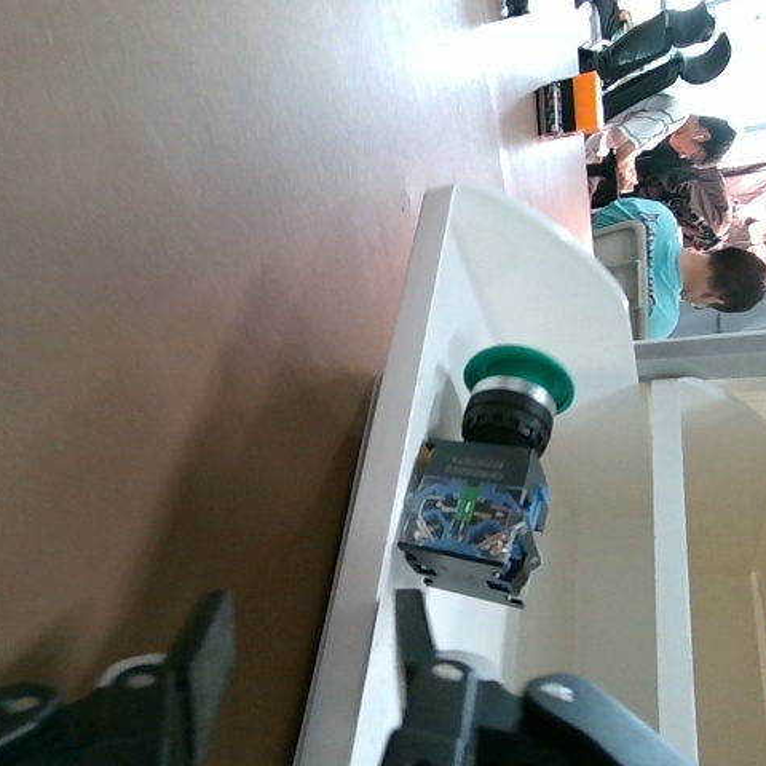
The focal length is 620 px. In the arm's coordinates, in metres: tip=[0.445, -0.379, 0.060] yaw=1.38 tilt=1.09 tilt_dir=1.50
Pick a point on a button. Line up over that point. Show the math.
Button: pixel (492, 463)
Going straight down, the gripper lands at: (128, 590)
Gap right in the picture ≈ 0.066 m
Gap up in the picture ≈ 0.037 m
Picture right, in the arm's axes = (cos(yaw), sin(yaw)) = (cos(1.38), sin(1.38)) = (0.190, 0.982)
Picture up, in the arm's axes = (-sin(yaw), cos(yaw)) = (-0.982, 0.190)
Move = gap right × picture right + gap up × picture up = 0.066 × (0.190, 0.982) + 0.037 × (-0.982, 0.190) = (-0.024, 0.072) m
New position = tip + move = (0.445, -0.379) + (-0.024, 0.072) = (0.421, -0.307) m
Distance to move = √((-0.024)² + 0.072²) = 0.076 m
Lined up before moving (within 0.02 m)? 0.076 ≥ 0.02, so no
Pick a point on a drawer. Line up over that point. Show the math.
Drawer: pixel (396, 479)
Going straight down, the gripper lands at: (128, 590)
Gap right in the picture ≈ 0.037 m
Gap up in the picture ≈ 0.034 m
Picture right, in the arm's axes = (cos(yaw), sin(yaw)) = (cos(1.38), sin(1.38)) = (0.190, 0.982)
Picture up, in the arm's axes = (-sin(yaw), cos(yaw)) = (-0.982, 0.190)
Move = gap right × picture right + gap up × picture up = 0.037 × (0.190, 0.982) + 0.034 × (-0.982, 0.190) = (-0.026, 0.043) m
New position = tip + move = (0.445, -0.379) + (-0.026, 0.043) = (0.419, -0.336) m
Distance to move = √((-0.026)² + 0.043²) = 0.050 m
Lined up before moving (within 0.02 m)? 0.050 ≥ 0.02, so no
